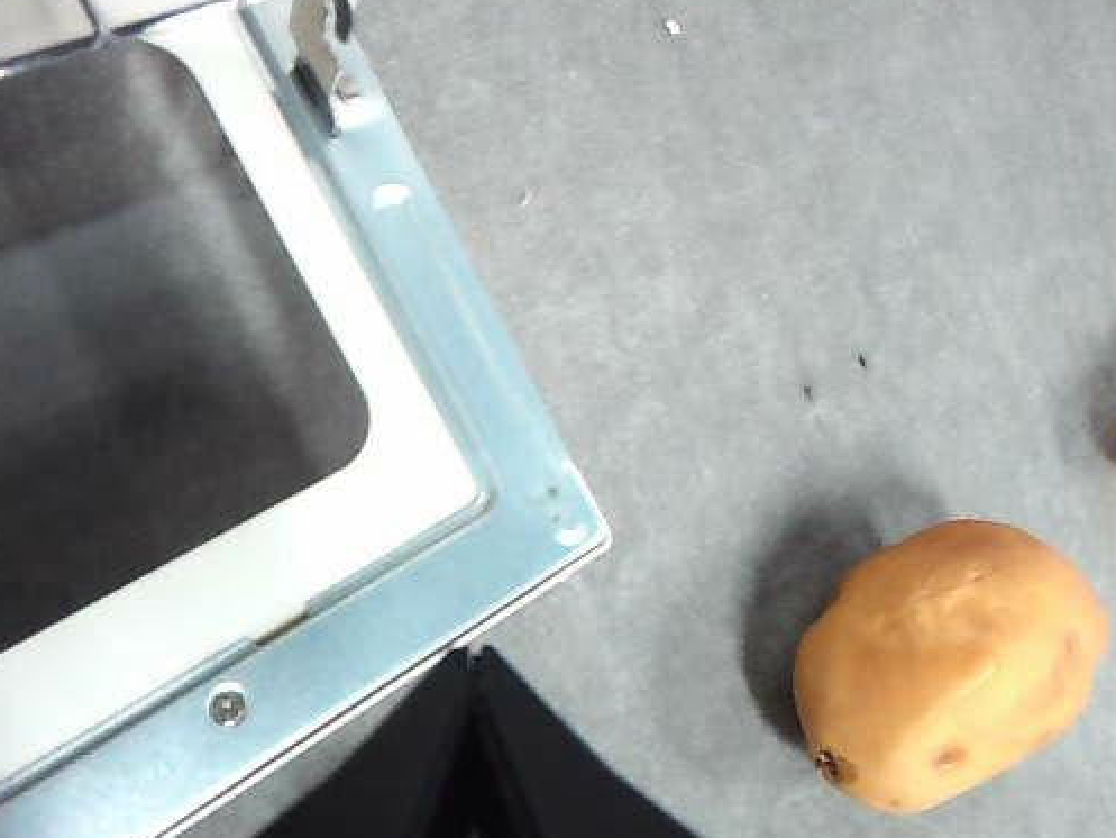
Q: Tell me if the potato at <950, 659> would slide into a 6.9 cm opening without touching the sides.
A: no
